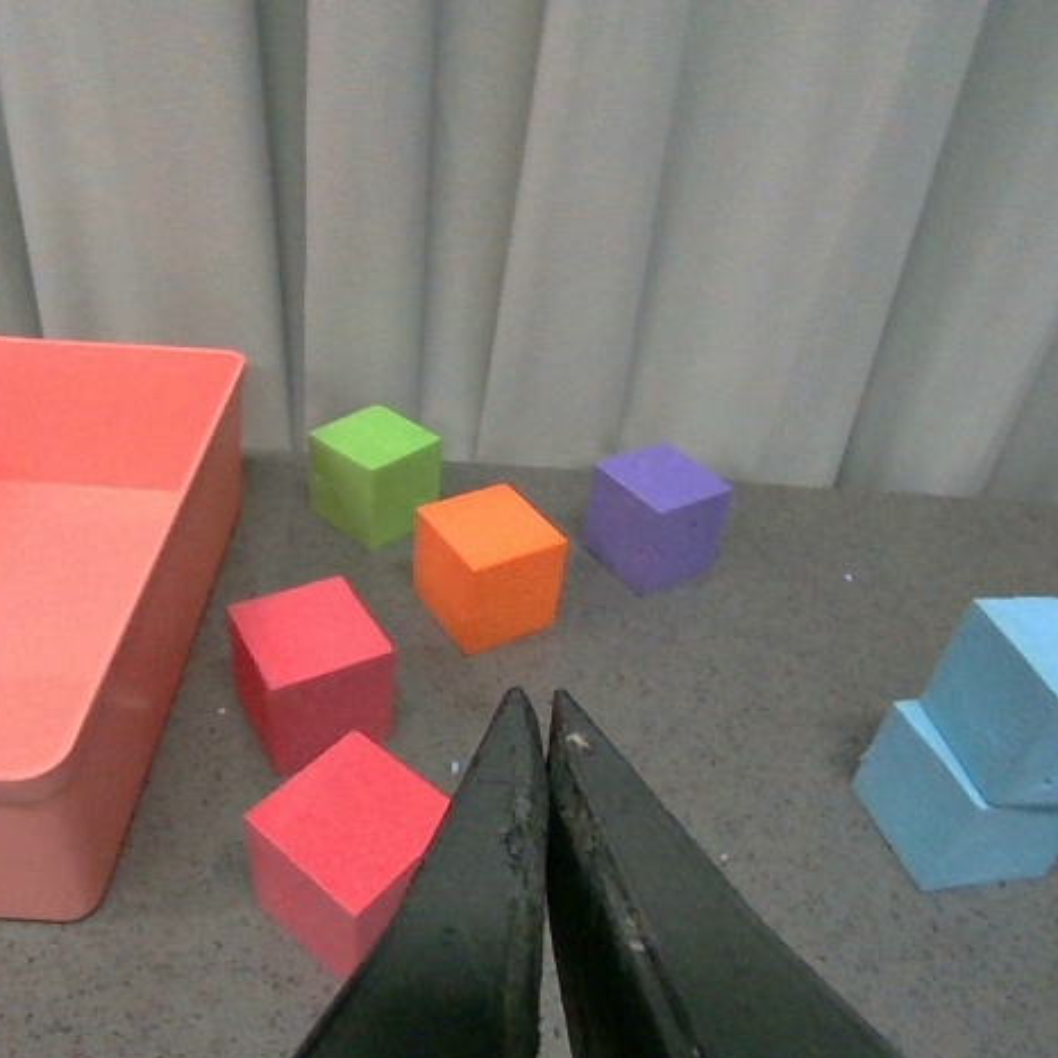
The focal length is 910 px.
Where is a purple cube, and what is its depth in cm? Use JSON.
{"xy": [657, 509], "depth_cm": 52.2}
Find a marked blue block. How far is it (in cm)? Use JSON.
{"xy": [950, 838], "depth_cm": 37.6}
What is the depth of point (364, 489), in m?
0.55
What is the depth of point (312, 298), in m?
0.59
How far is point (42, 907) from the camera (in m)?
0.35
